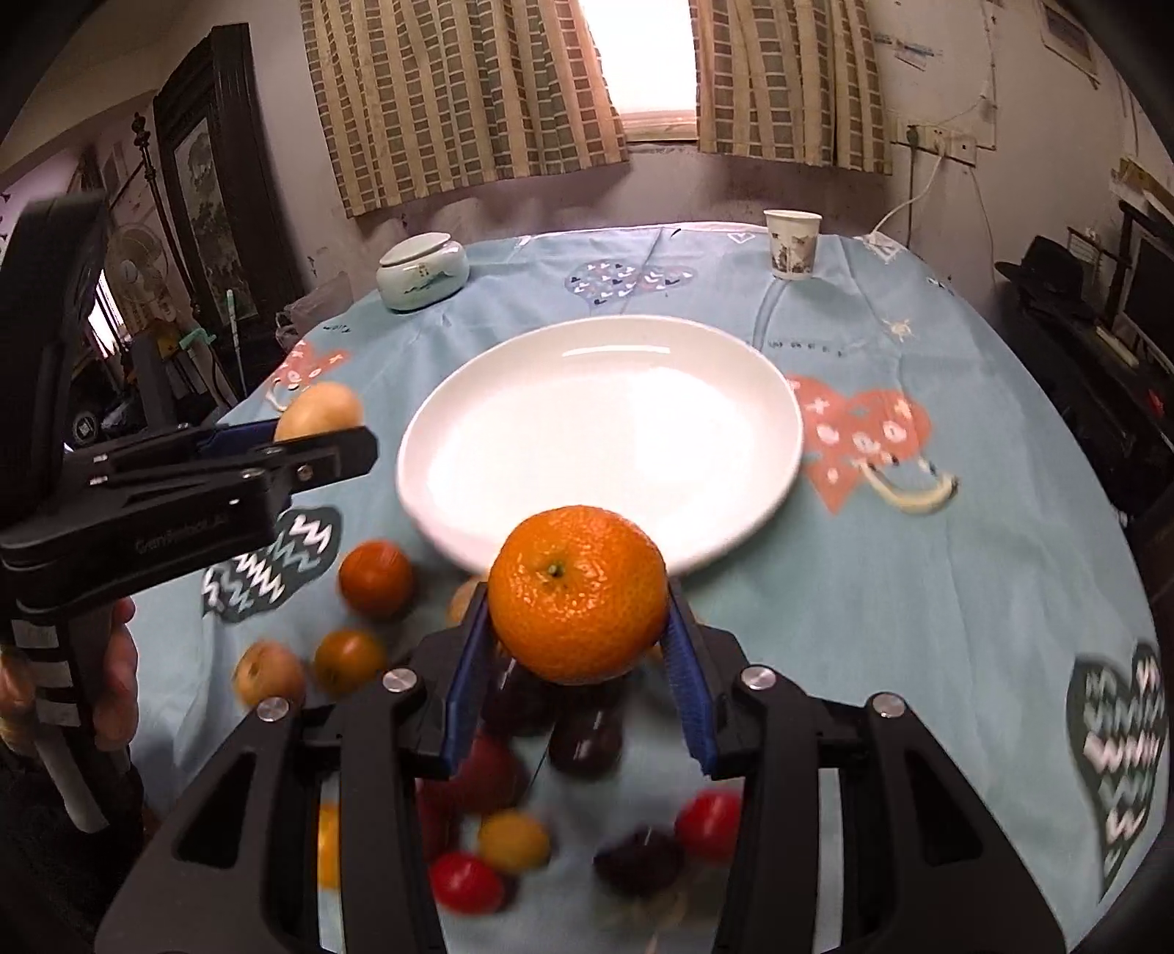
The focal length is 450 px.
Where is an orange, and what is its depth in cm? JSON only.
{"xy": [577, 577], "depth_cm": 9.7}
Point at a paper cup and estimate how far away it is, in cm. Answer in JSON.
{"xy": [792, 230], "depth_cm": 42.5}
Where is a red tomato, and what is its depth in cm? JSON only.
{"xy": [706, 823], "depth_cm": 12.0}
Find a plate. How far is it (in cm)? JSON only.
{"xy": [662, 422], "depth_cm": 30.2}
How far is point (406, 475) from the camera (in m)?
0.264
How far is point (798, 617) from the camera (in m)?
0.193
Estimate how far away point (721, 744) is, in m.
0.061
